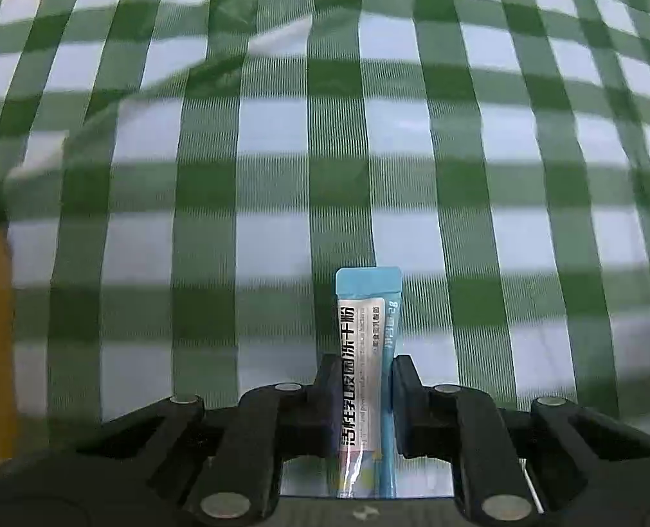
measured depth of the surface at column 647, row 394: 7.6 inches
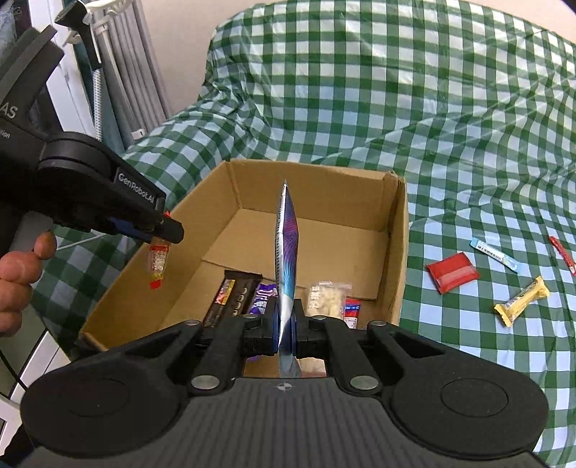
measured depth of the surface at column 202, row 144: 19.8 inches
